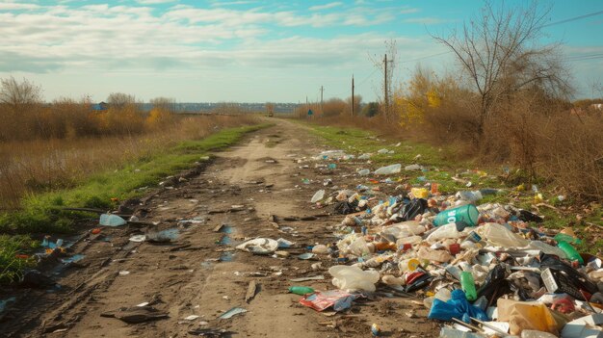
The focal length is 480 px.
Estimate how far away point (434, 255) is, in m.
4.82
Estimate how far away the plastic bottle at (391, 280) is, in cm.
450.4
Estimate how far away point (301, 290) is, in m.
4.30
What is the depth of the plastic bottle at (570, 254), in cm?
467.0
